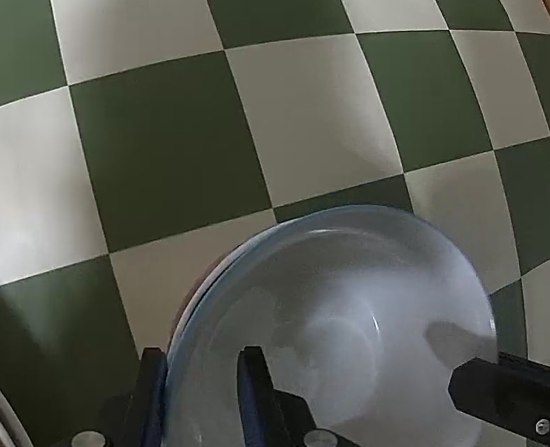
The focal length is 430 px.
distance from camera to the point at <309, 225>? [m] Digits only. 0.129
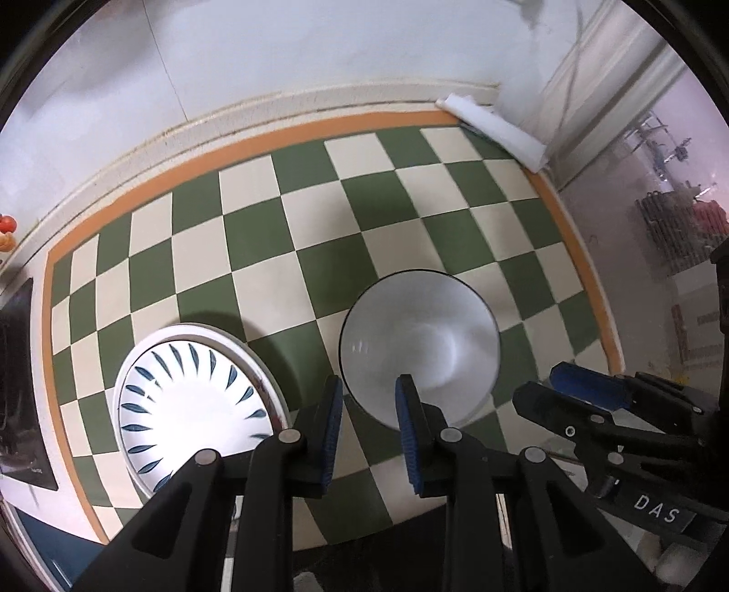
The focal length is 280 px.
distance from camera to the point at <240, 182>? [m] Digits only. 0.304
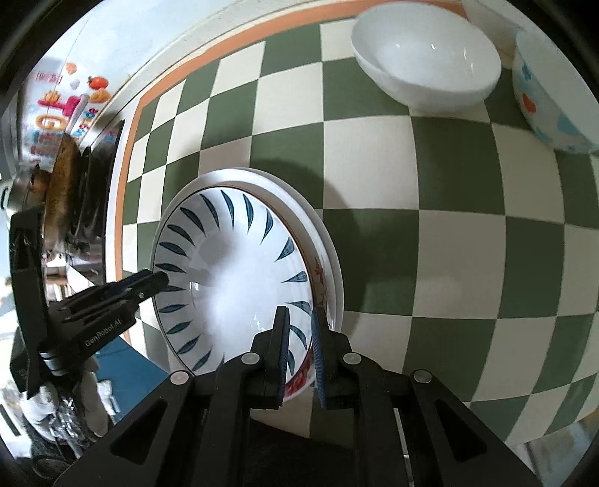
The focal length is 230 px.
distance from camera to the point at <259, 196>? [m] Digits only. 0.150
